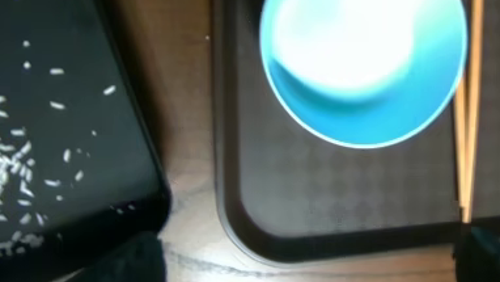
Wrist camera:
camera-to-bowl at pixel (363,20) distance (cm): 27.6
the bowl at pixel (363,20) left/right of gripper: right
